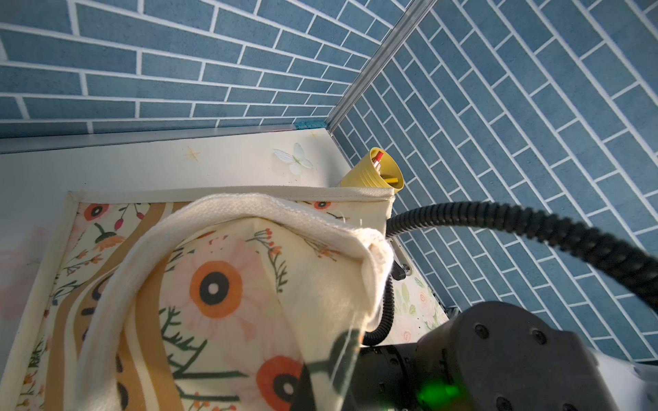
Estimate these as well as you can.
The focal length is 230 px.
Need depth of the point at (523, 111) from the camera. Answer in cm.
That's 51.8 cm.
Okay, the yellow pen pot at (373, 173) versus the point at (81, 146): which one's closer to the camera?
The point at (81, 146) is in front.
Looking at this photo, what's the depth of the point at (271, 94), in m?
Approximately 0.528 m.
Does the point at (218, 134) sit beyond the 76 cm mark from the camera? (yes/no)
no
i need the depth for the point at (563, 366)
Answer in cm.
Its depth is about 10.2 cm.
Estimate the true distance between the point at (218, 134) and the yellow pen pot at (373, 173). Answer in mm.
Somewhere around 352 mm.
